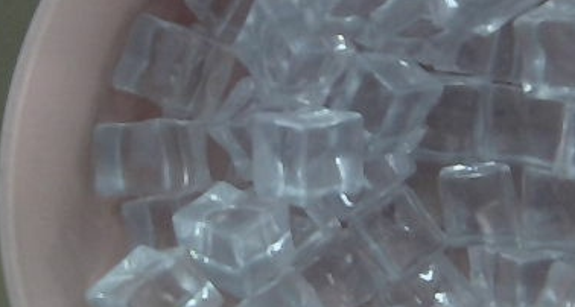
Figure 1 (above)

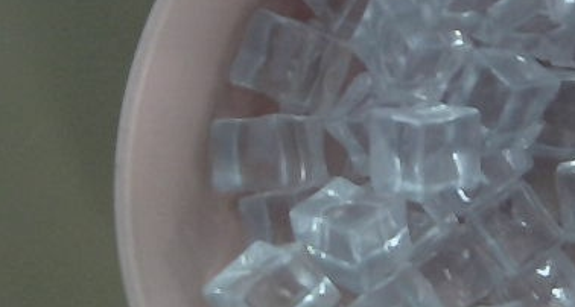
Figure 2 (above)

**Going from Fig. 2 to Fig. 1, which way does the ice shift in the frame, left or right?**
Left

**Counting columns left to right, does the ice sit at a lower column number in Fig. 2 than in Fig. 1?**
No

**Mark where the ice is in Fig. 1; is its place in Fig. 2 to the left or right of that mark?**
Right

